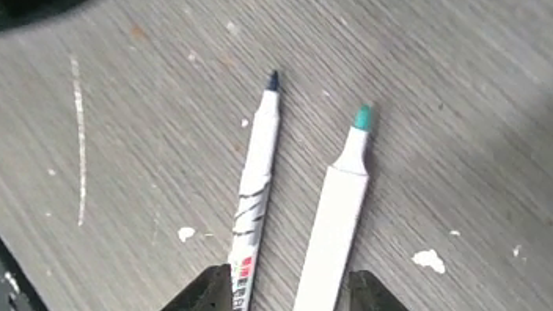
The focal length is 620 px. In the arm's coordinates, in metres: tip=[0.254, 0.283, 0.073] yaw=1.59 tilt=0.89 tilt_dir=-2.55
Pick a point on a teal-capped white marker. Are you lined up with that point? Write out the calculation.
Teal-capped white marker: at (344, 186)
Where the gripper would land if lowered straight down: (394, 238)
Offset right in the image ≈ -0.015 m
Offset up in the image ≈ 0.016 m
Image right, in the arm's axes = (cos(yaw), sin(yaw)) = (cos(1.59), sin(1.59)) = (-0.019, 1.000)
Image up, in the arm's axes = (-sin(yaw), cos(yaw)) = (-1.000, -0.019)
Move = offset right × image right + offset up × image up = -0.015 × (-0.019, 1.000) + 0.016 × (-1.000, -0.019) = (-0.016, -0.015) m
Goal = tip + move = (0.254, 0.283) + (-0.016, -0.015) = (0.238, 0.268) m
Distance to move = √((-0.016)² + (-0.015)²) = 0.022 m
Lined up (within 0.02 m)? 0.022 ≥ 0.02, so no
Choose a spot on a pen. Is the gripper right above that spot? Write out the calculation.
Pen: at (253, 186)
Where the gripper would land if lowered straight down: (394, 238)
Offset right in the image ≈ -0.051 m
Offset up in the image ≈ 0.014 m
Image right, in the arm's axes = (cos(yaw), sin(yaw)) = (cos(1.59), sin(1.59)) = (-0.019, 1.000)
Image up, in the arm's axes = (-sin(yaw), cos(yaw)) = (-1.000, -0.019)
Move = offset right × image right + offset up × image up = -0.051 × (-0.019, 1.000) + 0.014 × (-1.000, -0.019) = (-0.013, -0.051) m
Goal = tip + move = (0.254, 0.283) + (-0.013, -0.051) = (0.241, 0.232) m
Distance to move = √((-0.013)² + (-0.051)²) = 0.053 m
Lined up (within 0.02 m)? 0.053 ≥ 0.02, so no
